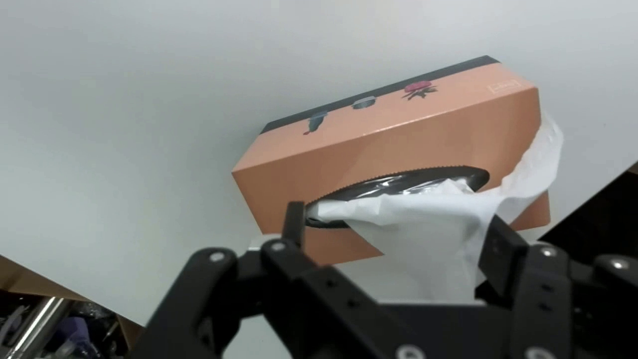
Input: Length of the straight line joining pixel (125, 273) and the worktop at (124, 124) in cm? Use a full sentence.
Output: The actual distance between pixel (125, 273) and the worktop at (124, 124) is close to 25.0 cm.
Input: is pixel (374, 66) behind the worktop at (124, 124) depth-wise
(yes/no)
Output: no
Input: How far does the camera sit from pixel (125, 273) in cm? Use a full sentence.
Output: The distance from the camera to pixel (125, 273) comes out to 55.7 cm.
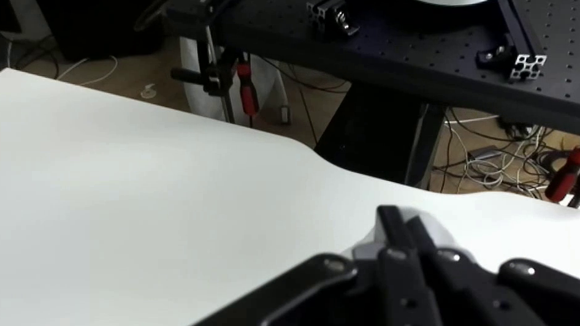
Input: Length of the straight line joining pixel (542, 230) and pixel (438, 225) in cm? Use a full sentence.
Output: The actual distance between pixel (542, 230) and pixel (438, 225) is close to 11.4 cm.
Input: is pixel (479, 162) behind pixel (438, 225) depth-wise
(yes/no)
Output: yes
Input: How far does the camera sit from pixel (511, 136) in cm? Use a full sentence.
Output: The distance from the camera to pixel (511, 136) comes out to 164.1 cm.
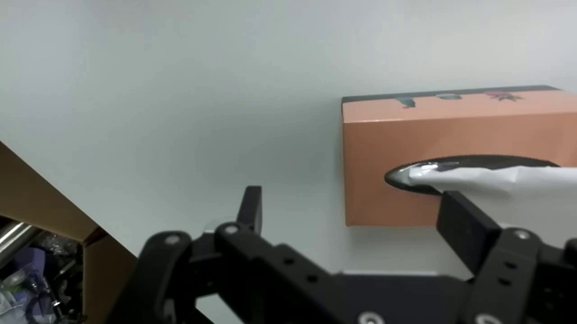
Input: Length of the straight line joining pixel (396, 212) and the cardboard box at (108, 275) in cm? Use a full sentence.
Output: The actual distance between pixel (396, 212) and the cardboard box at (108, 275) is close to 103.3 cm.
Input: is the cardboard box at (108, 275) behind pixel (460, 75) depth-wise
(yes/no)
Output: yes
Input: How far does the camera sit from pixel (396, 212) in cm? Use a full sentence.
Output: The distance from the camera to pixel (396, 212) comes out to 33.7 cm.
